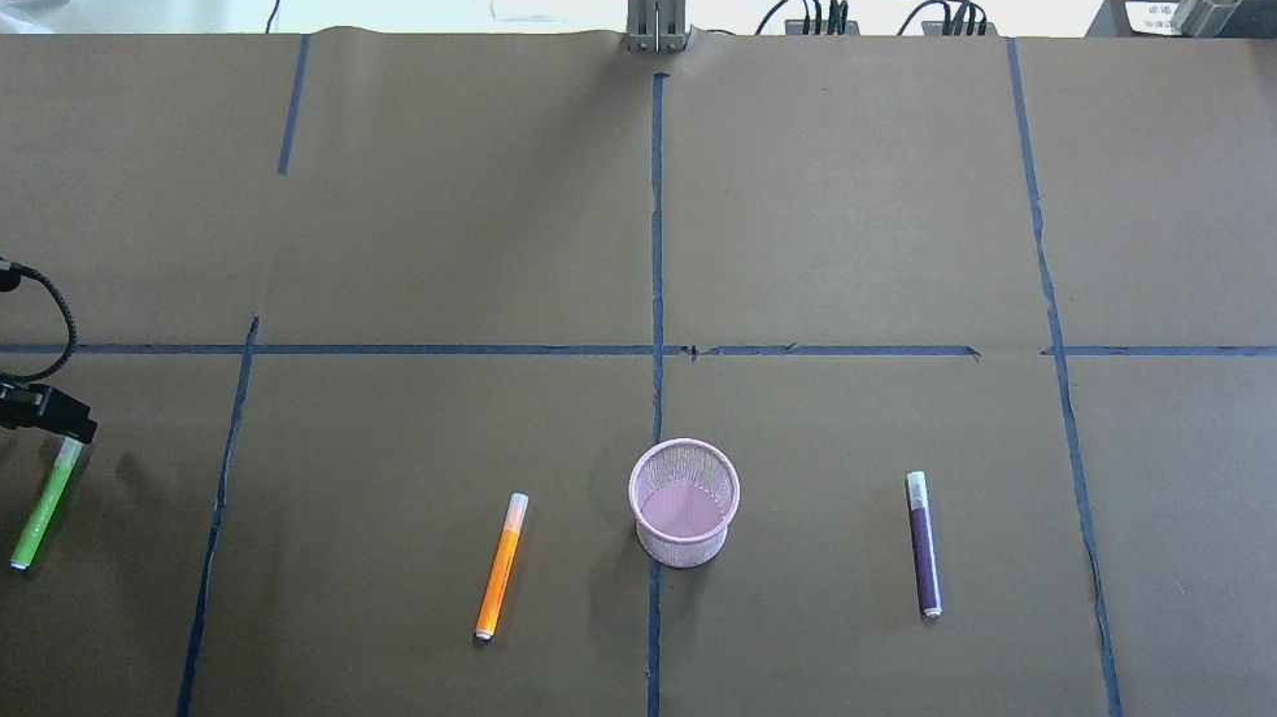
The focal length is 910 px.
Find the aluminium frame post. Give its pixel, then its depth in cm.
(657, 21), 98.8 cm
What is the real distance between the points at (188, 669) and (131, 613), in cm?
7.4
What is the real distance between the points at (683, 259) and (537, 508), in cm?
30.2
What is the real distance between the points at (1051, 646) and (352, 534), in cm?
63.3
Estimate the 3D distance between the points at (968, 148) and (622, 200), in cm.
38.2
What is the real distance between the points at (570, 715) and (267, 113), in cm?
72.9
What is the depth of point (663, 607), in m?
0.810
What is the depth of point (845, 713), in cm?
78.4
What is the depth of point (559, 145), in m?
0.985
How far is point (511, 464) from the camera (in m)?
0.857
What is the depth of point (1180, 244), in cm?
94.3
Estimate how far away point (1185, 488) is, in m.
0.855
